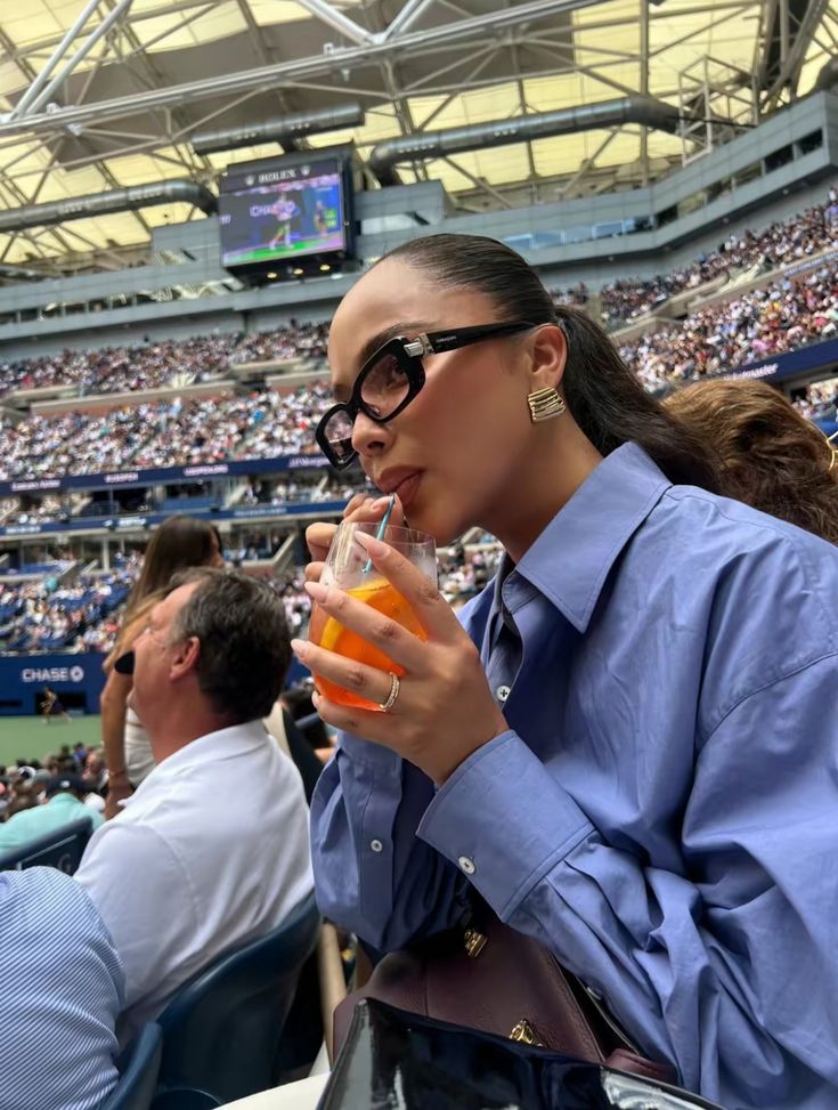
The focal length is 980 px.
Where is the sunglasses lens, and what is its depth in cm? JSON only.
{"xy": [384, 386], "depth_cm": 66.9}
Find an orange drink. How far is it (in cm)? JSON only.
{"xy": [373, 596], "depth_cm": 57.4}
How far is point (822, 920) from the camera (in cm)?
46.2
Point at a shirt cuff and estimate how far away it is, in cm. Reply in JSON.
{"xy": [503, 823], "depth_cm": 53.9}
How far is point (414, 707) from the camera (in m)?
0.537
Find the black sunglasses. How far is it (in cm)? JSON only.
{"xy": [395, 382], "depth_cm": 66.3}
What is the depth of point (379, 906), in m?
0.681
